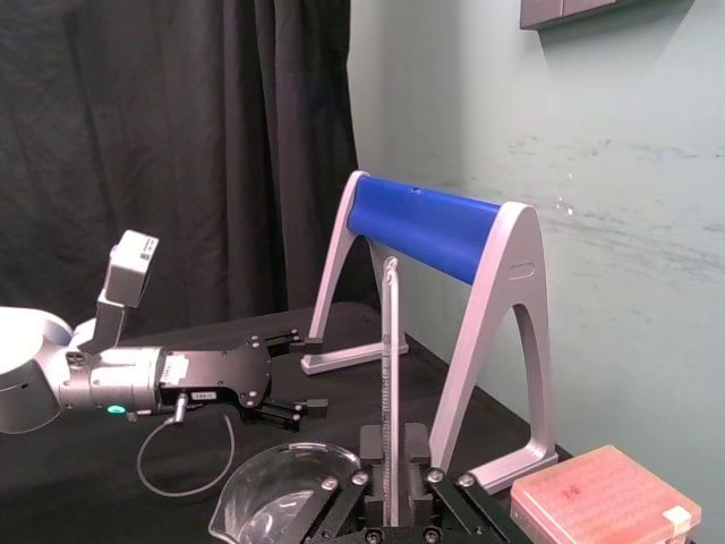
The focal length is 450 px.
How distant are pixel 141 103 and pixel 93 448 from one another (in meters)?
0.91

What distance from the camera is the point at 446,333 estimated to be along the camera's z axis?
1.13 m

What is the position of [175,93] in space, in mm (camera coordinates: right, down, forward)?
(-474, -459, 1095)

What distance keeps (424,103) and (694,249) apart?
68.0 centimetres

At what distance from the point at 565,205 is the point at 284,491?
641 mm

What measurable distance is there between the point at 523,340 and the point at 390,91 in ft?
3.17

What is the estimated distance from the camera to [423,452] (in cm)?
15.2

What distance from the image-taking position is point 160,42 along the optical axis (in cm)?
106.4

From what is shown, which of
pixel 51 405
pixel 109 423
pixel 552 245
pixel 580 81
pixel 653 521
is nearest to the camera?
pixel 653 521

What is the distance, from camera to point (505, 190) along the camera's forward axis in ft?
2.83

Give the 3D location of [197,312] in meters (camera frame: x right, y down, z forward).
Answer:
(-0.461, 0.090, 1.214)

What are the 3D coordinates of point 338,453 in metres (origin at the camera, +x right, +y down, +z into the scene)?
(-0.020, 0.121, 0.309)

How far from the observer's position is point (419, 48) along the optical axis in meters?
1.04

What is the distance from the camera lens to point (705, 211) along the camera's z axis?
555mm

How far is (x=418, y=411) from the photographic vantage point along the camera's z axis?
1.777 ft

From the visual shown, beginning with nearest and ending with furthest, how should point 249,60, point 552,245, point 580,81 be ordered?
point 580,81
point 552,245
point 249,60

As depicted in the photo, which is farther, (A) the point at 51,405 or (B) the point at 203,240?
(B) the point at 203,240

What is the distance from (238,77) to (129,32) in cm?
31.5

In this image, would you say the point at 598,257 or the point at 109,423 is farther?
the point at 598,257

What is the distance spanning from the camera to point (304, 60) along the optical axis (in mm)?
938

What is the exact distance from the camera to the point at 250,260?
43.16 inches

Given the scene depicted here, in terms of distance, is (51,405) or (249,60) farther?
(249,60)

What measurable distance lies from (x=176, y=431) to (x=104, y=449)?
7.2 centimetres
